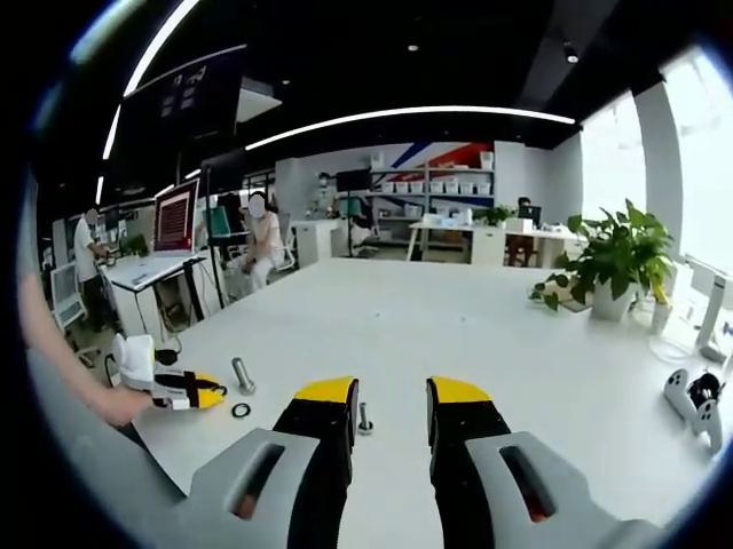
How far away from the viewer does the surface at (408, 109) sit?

The depth is 322.6 cm.

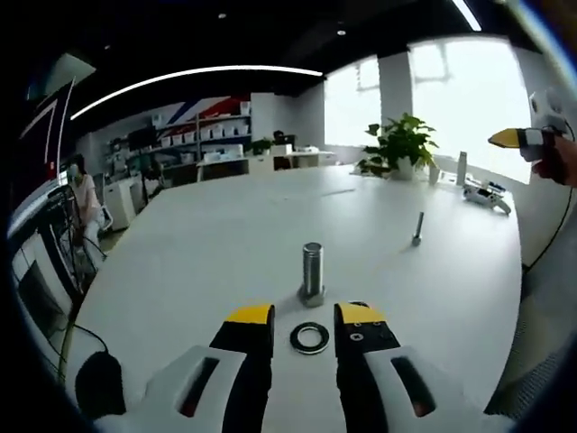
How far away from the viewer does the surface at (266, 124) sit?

The depth is 492.8 cm.

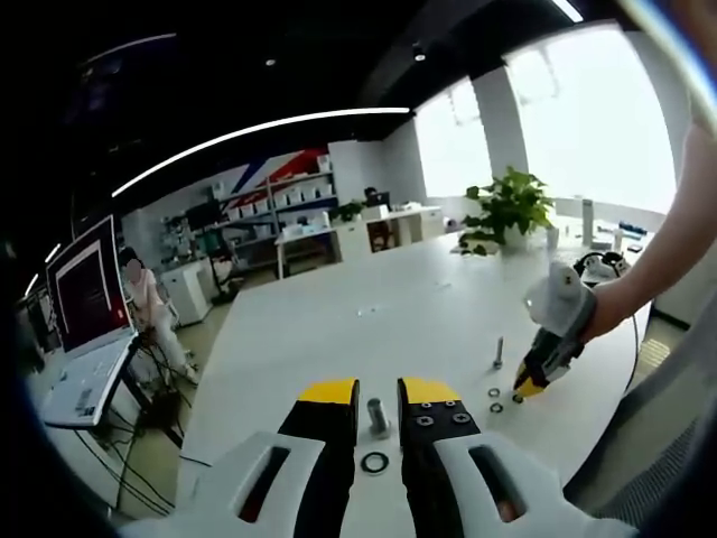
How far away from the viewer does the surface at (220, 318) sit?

The depth is 279.9 cm.

